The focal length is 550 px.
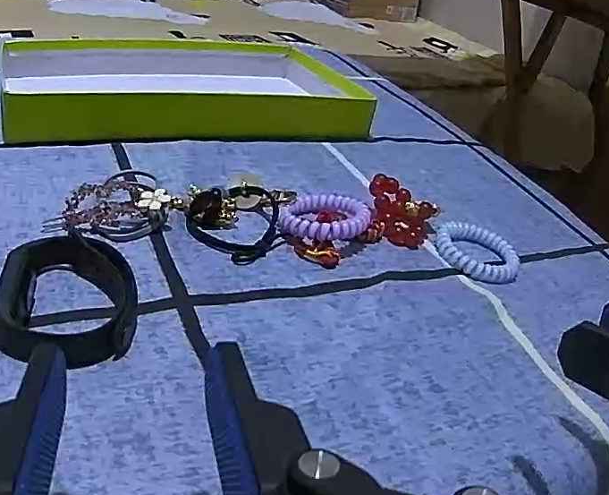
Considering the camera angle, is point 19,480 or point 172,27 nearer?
point 19,480

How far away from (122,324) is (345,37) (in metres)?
1.127

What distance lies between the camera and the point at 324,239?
0.272m

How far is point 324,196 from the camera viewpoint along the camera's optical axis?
31.5cm

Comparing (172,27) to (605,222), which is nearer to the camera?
(172,27)

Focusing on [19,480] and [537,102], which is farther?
[537,102]

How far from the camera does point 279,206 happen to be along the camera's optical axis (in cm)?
29.7

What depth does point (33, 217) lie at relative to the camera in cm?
24.4

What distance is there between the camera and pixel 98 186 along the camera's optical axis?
0.849ft

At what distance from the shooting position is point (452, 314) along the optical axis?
0.838 ft

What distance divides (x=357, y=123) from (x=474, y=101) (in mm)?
652

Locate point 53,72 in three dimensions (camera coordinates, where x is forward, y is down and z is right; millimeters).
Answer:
(419, -151, -210)

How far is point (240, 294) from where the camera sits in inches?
9.17

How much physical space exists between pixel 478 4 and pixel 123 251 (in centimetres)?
153.5

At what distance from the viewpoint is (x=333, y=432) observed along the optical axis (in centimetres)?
18.2

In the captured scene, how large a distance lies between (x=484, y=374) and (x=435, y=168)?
22.1 centimetres

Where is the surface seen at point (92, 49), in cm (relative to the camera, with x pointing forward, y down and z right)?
(43.0, -17.3, -17.7)

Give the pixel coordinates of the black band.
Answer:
[65, 298]
